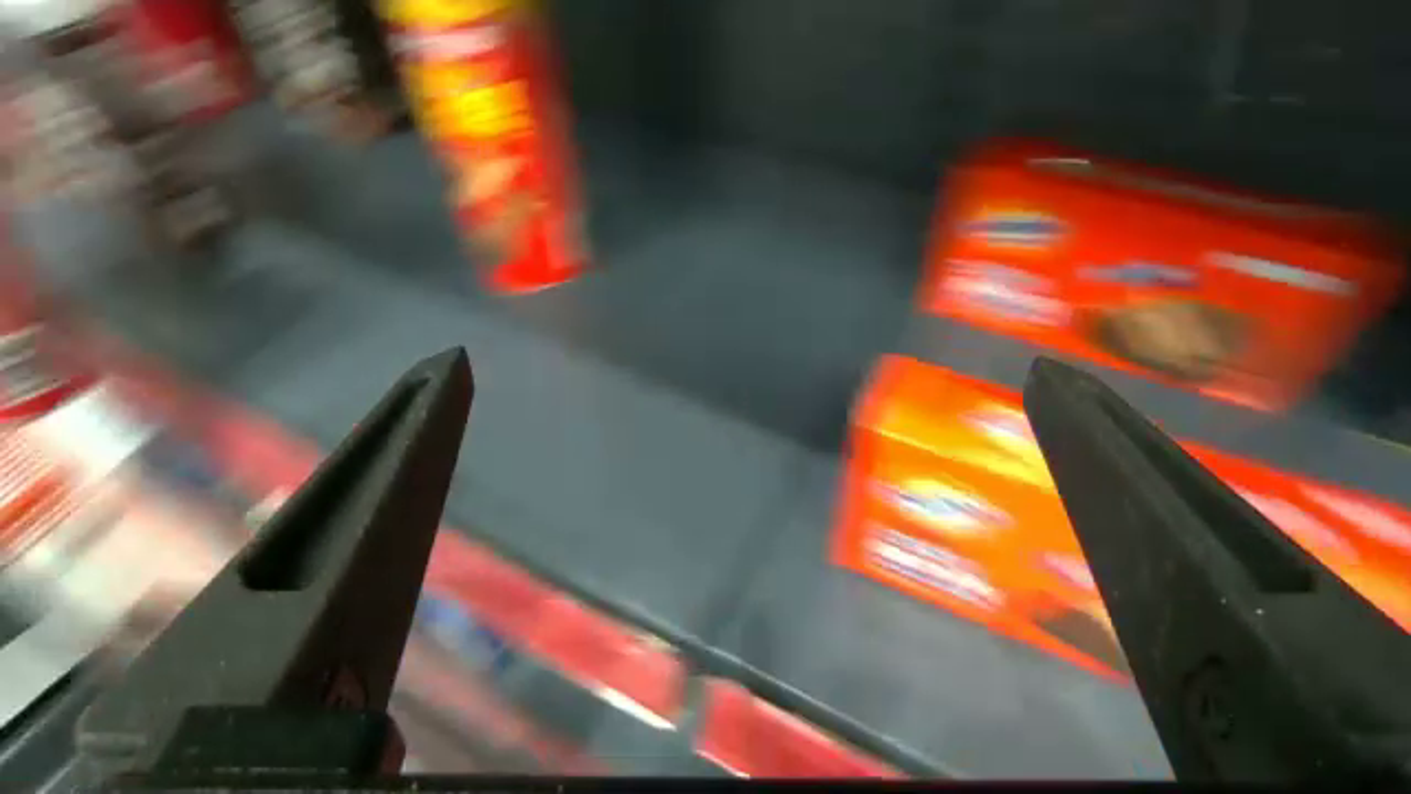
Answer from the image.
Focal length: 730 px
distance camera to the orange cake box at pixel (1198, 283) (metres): 0.372
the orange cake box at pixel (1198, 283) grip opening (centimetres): 10.3
